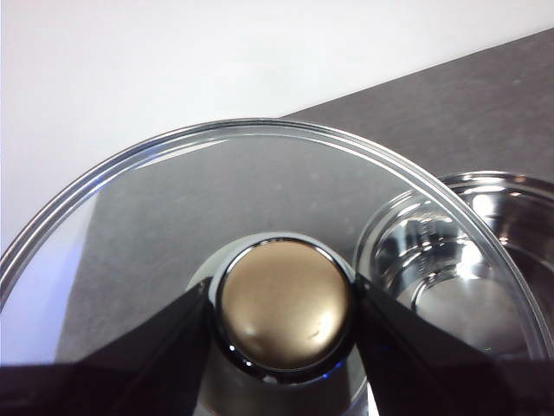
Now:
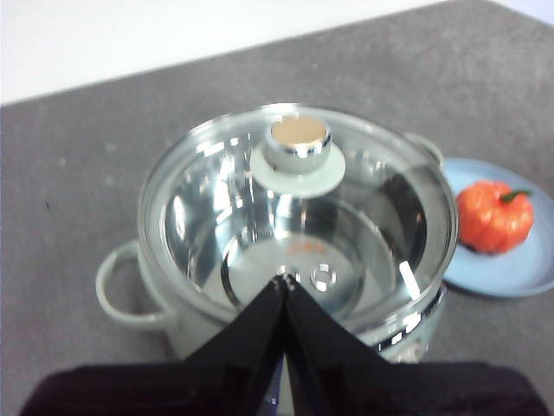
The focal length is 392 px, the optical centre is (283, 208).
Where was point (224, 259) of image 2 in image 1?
[413, 299]
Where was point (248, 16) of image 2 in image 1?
[444, 36]
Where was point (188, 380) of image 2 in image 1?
on the gripper
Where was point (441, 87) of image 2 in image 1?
out of view
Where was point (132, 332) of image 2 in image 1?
hidden
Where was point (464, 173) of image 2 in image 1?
out of view
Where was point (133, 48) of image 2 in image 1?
[334, 82]
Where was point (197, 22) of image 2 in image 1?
[393, 51]
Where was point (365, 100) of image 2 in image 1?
out of view
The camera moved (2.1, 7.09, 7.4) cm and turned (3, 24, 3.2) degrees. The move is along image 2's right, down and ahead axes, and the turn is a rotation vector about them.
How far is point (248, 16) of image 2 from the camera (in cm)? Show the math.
In image 1: (444, 36)
Lens distortion: small
Without the rotation = (444, 36) rotated by (-3, -24, -3.2) degrees = (262, 68)
Parallax in y = 68 - 16 = 52 px
Pixels from centre = 68 - 208 = -140 px
Depth = (focal length * move down - pixels from centre * move ahead) / parallax = (392 * 7.09 - (-140) * 7.4) / 52 = (2779.28 - (-1036)) / 52 = 3815.28 / 52 = 73.4 cm
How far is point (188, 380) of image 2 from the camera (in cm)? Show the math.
In image 1: it moves with the camera, so can't triangulate
Depth: about 5.4 cm
